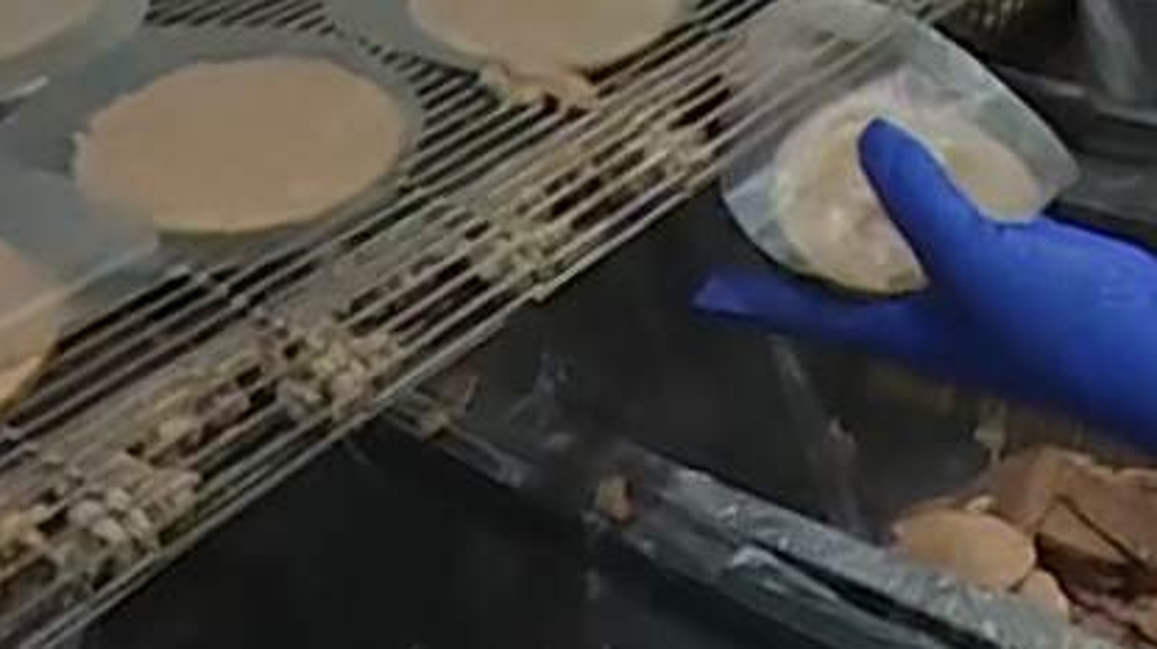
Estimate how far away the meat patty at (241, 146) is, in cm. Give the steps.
Edge pixels: (72, 164), (411, 128)
Physical size ≈ 9.6 cm
Apparent size = √((411 − 72)² + (164 − 128)²) = 341 px
Focal length ≈ 1570 px
Depth = focal length × physical size ÷ apparent size = 1570 × 9.6 ÷ 341 = 44.2 cm
